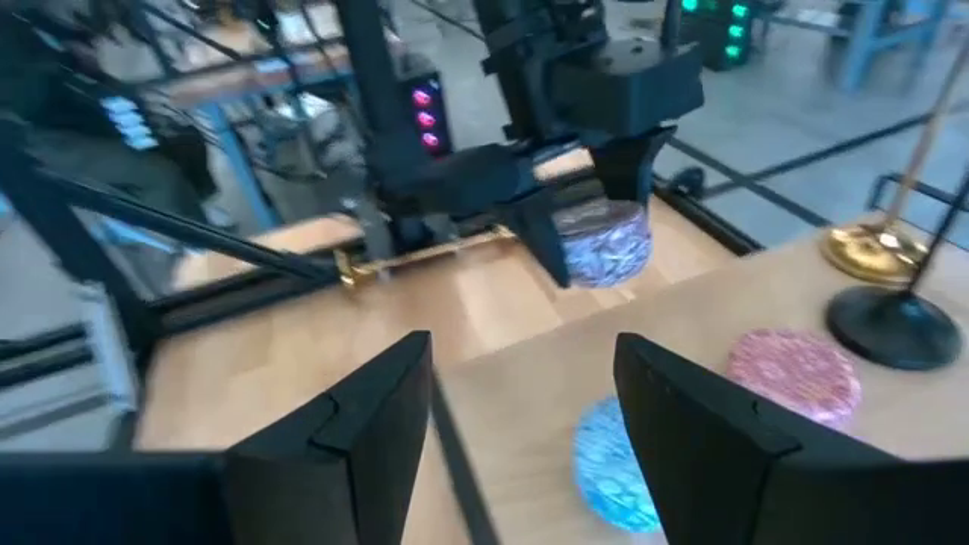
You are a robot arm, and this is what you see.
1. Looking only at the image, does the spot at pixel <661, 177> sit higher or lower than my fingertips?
higher
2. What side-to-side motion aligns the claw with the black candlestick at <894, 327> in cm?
24.0cm to the right
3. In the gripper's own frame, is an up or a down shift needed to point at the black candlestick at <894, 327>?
down
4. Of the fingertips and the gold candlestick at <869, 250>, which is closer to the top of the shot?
the gold candlestick at <869, 250>
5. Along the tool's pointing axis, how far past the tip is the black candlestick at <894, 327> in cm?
~17.0cm
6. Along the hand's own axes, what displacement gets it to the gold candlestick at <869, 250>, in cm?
27.0cm to the right, 5.6cm down, 24.0cm forward
